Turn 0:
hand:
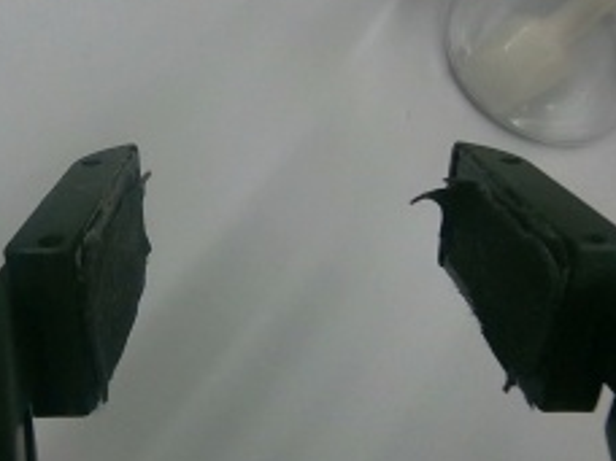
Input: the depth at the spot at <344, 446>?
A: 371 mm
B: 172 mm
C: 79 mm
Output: B
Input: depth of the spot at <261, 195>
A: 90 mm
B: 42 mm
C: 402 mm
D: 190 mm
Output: D
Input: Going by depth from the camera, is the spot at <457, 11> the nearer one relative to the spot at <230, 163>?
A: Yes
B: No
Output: B
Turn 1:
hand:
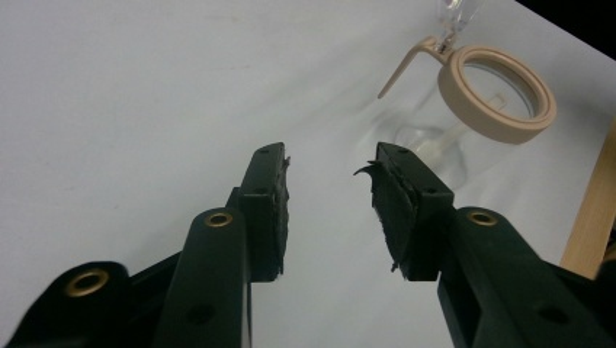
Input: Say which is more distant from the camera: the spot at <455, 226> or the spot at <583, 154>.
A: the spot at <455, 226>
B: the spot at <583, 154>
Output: B
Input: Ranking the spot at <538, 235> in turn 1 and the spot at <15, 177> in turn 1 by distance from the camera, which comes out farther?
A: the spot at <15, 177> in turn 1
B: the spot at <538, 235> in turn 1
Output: B
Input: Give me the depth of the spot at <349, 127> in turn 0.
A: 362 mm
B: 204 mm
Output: B
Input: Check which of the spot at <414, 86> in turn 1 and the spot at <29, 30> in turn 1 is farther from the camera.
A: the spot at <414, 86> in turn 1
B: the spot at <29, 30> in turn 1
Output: A
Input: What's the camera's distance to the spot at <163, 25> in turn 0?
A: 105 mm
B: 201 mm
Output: B
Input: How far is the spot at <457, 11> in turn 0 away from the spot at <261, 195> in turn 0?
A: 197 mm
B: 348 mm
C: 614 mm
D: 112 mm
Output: D
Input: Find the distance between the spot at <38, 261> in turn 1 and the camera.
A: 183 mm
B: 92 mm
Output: A
